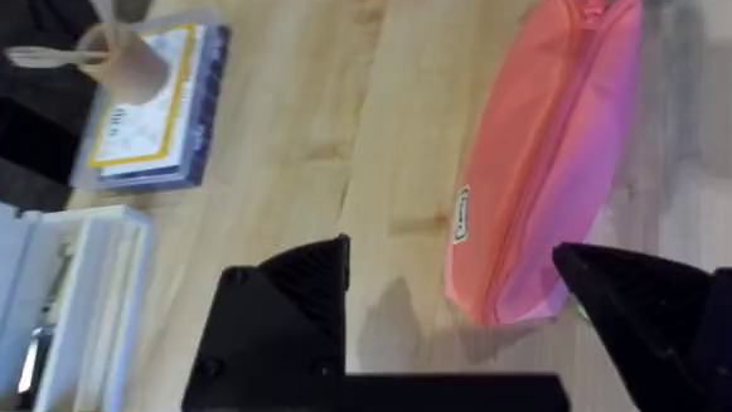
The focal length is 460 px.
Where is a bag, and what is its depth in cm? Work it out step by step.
Location: (556, 119)
Opposite edges: (479, 130), (613, 174)
Size in the image = √((613 − 479)² + (174 − 130)²) = 141 px
Actual size ≈ 8.8 cm
Depth = focal length × actual size / size in the image = 460 × 8.8 / 141 = 28.7 cm
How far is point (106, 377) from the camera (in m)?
0.391
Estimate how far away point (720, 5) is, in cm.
34.3
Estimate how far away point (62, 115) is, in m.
1.824
